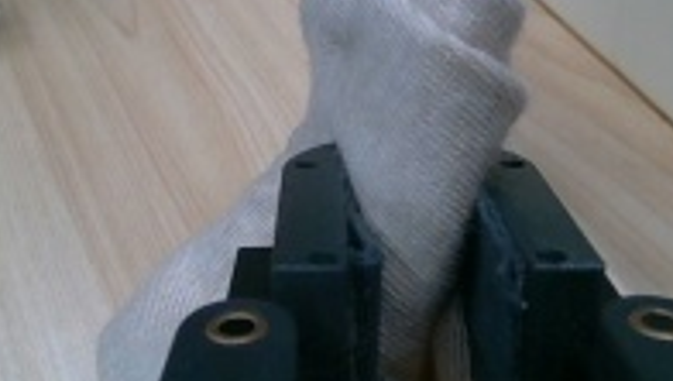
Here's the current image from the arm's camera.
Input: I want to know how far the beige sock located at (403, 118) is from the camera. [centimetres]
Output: Its depth is about 9 centimetres.
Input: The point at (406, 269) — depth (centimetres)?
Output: Its depth is about 9 centimetres.
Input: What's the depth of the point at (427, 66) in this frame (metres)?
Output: 0.09 metres or so.
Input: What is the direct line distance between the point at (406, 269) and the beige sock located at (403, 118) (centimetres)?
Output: Approximately 2 centimetres.
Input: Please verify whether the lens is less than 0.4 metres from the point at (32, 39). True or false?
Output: True.
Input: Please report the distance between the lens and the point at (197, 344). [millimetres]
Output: 65 millimetres.
